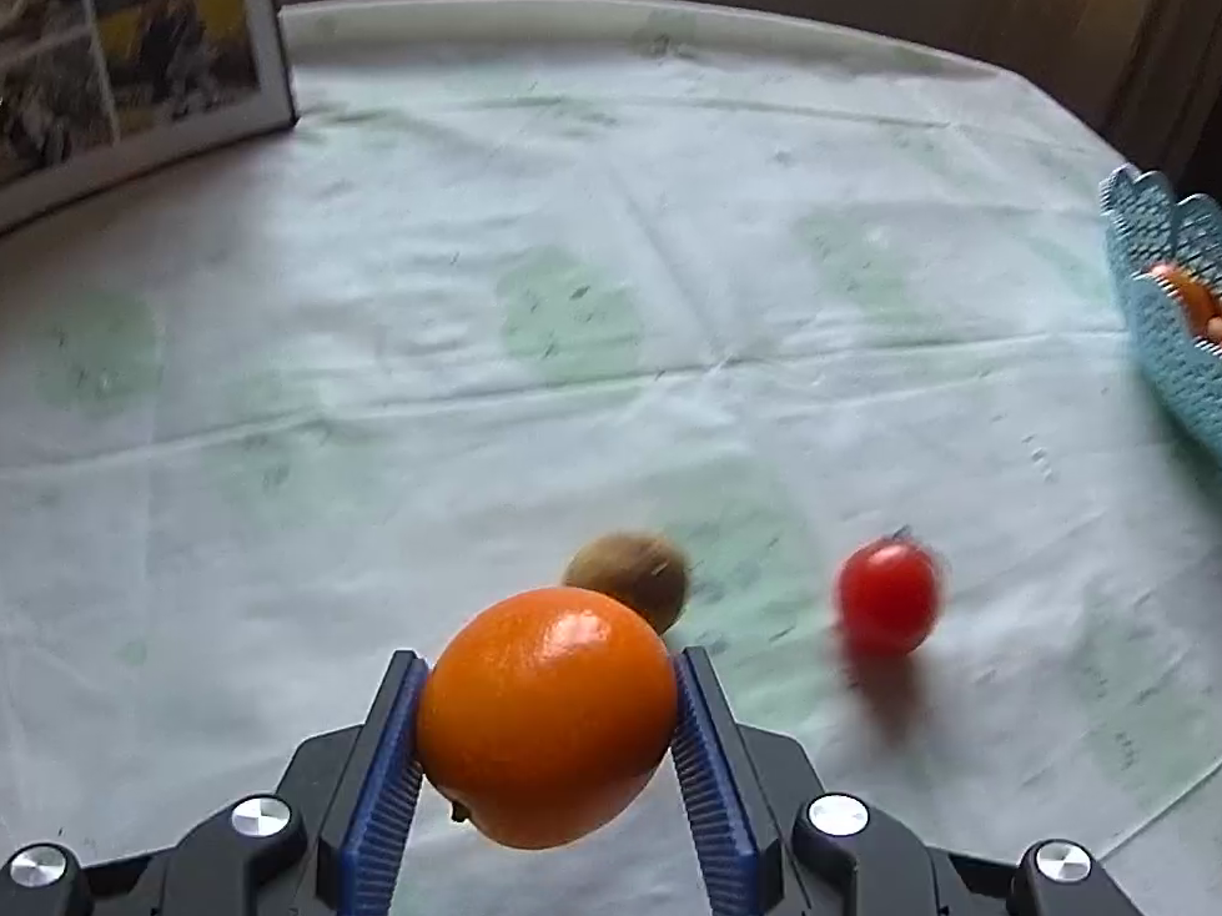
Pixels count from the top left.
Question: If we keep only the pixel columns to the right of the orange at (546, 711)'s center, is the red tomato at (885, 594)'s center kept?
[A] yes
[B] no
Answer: [A] yes

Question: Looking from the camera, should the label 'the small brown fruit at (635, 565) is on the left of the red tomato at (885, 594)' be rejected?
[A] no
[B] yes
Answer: [A] no

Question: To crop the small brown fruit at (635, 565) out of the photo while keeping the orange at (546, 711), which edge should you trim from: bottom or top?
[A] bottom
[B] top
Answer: [B] top

